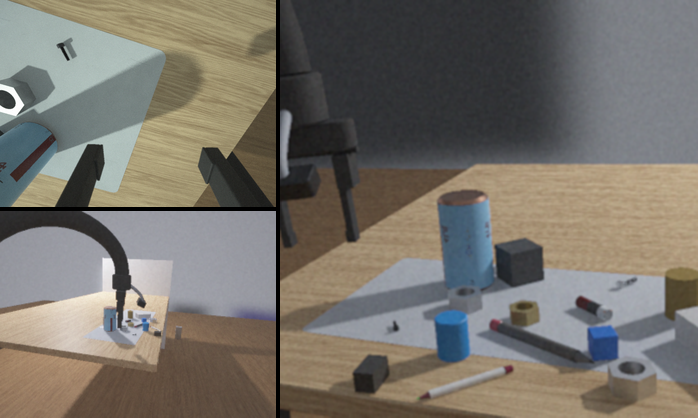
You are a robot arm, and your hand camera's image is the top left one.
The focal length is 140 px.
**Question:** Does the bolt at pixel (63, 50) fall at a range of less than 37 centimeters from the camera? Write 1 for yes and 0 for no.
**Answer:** 1

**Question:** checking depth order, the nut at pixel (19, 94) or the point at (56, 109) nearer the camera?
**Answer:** the nut at pixel (19, 94)

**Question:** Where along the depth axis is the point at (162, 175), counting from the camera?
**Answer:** 23 centimeters

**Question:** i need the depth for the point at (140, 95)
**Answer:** 18 centimeters

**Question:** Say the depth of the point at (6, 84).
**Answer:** 16 centimeters

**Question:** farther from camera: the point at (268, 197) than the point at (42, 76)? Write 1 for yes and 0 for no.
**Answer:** 1

